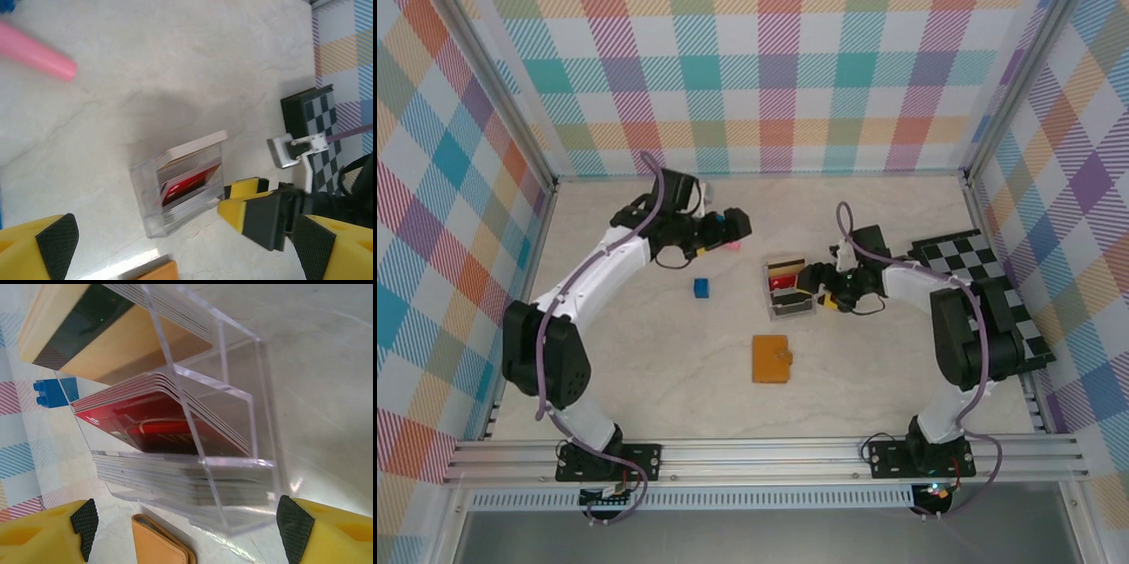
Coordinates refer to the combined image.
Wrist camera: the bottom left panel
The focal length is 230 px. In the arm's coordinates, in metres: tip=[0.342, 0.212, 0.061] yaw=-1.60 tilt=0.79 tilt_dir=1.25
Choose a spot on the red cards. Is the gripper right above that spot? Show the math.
Red cards: at (154, 421)
Spot straight below the gripper: (187, 511)
Gap right in the image ≈ -0.017 m
Gap up in the image ≈ 0.036 m
Image right, in the arm's axes = (cos(yaw), sin(yaw)) = (cos(-1.60), sin(-1.60)) = (-0.029, -1.000)
Image up, in the arm's axes = (-sin(yaw), cos(yaw)) = (1.000, -0.029)
Move = gap right × image right + gap up × image up = -0.017 × (-0.029, -1.000) + 0.036 × (1.000, -0.029) = (0.036, 0.016) m
New position = tip + move = (0.342, 0.212) + (0.036, 0.016) = (0.378, 0.228) m
Distance to move = √(0.036² + 0.016²) = 0.039 m
Lined up (within 0.02 m)? 0.039 ≥ 0.02, so no
